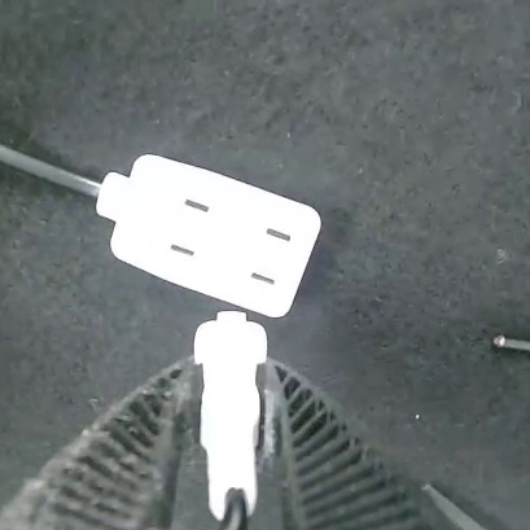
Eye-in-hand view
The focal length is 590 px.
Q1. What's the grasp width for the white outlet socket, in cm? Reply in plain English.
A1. Probably around 3.1 cm.

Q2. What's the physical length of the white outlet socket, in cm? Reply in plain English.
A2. Approximately 5.7 cm.

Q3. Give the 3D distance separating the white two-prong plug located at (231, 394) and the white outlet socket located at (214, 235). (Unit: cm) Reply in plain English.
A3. Around 4.5 cm, point to point.

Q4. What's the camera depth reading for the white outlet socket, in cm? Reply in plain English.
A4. 15.1 cm or so.

